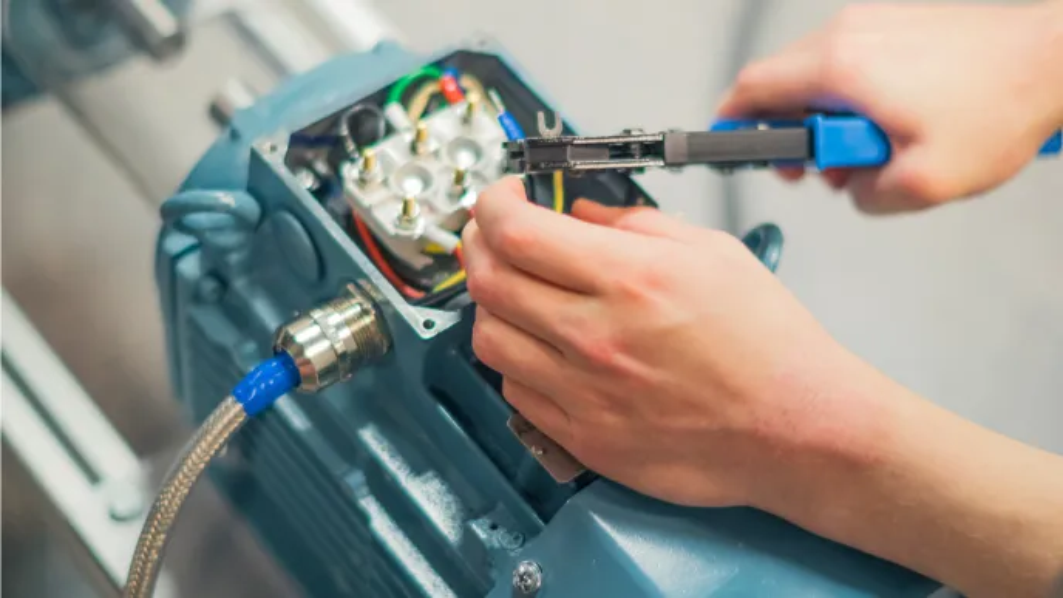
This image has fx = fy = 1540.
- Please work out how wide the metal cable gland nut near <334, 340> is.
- ~0.025 meters.
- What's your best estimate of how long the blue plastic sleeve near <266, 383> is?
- ~0.023 meters.
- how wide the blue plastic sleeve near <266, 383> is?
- ~0.013 meters.
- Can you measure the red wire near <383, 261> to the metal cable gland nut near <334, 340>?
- ~0.044 meters.
